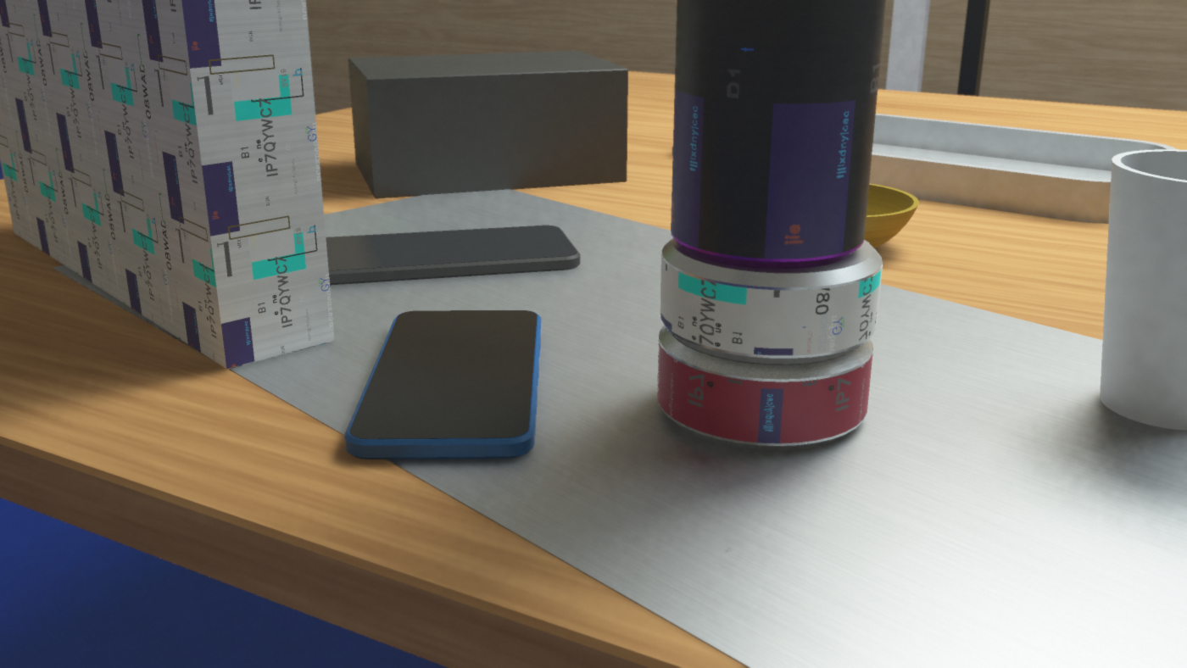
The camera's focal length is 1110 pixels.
How far is the point at (539, 257) from me, looking through this camera?
(1) 229 mm
(2) 1050 mm
(3) 381 mm
(4) 632 mm
-> 4
Which is closer to where the photo was taken from, the can at (771, 307) or the point at (929, 667)?
(1) the can at (771, 307)
(2) the point at (929, 667)
-> 2
Find the depth of the point at (389, 353).
(1) 801 mm
(2) 1305 mm
(3) 492 mm
(4) 2124 mm
-> 3
